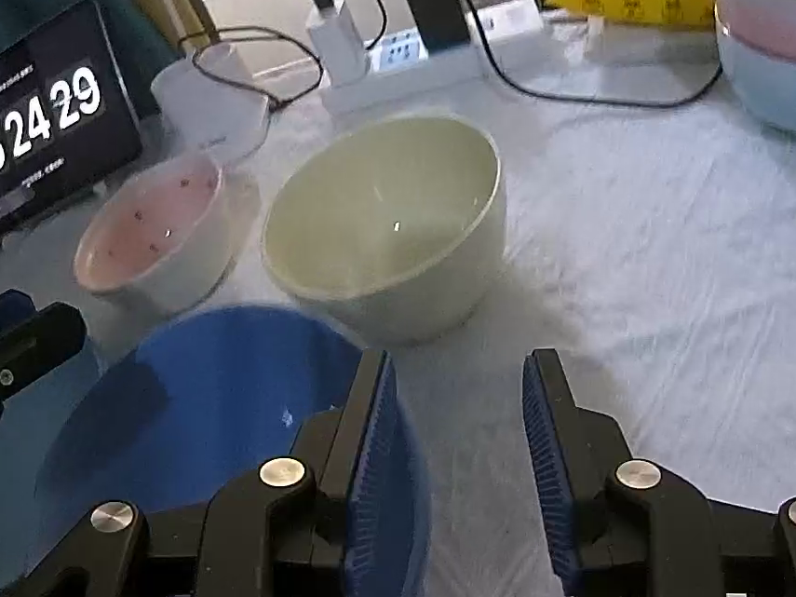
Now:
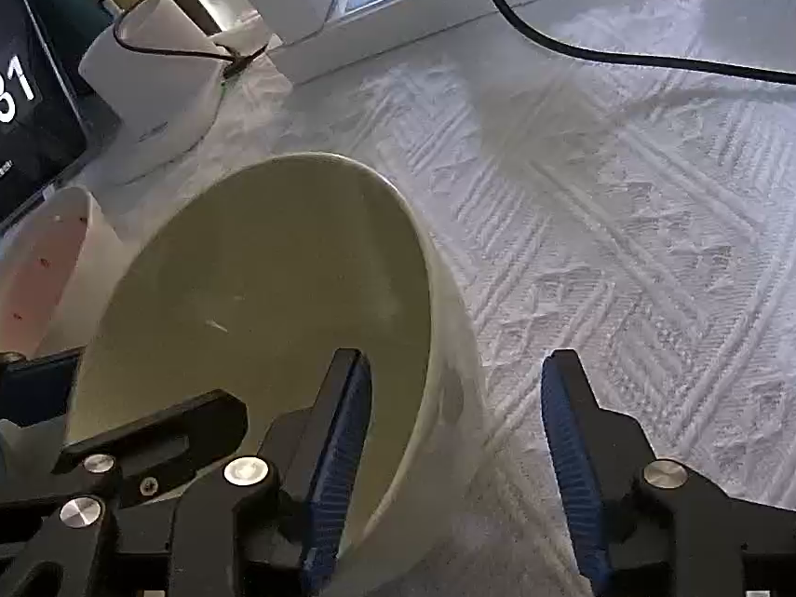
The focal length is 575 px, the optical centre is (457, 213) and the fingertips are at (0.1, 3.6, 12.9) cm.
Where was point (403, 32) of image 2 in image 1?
[415, 86]
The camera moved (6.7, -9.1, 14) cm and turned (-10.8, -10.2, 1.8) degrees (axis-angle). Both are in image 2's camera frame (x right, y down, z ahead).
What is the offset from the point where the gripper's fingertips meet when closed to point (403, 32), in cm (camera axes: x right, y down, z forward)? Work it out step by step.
In image 1: (415, 86)
Lens distortion: small
Without the rotation = (415, 86) rotated by (10.8, 10.2, -1.8) degrees = (513, -35)
Disparity in x = 513 - 403 = 110 px
Pixels from centre = 513 - 457 = 56 px
Depth = (focal length × move right - pixels from centre × move ahead) / disparity = (575 × 6.7 - 56 × 14) / 110 = (3852.5 - 784) / 110 = 3068.5 / 110 = 27.9 cm
Right of the camera ≈ -2.7 cm
Down from the camera ≈ -9.2 cm
From the fingertips = (right, down, depth) - fingertips = (-2.7, -9.2, 27.9) - (0.1, 3.6, 12.9) = (-2.8, -12.8, 15.0) cm
Would the fingertips close on that exact spot? no
